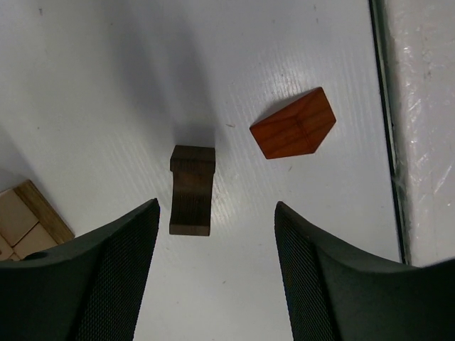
Someone behind the camera is looking at the reddish-brown block at pixel column 294, row 131. Which way should they turn their head to see the dark brown block at pixel column 192, row 163, left or right? Left.
Would the claim 'the reddish-brown block at pixel column 294, row 131 sits to the left of the dark brown block at pixel column 192, row 163 from the camera's view' be accurate? No.
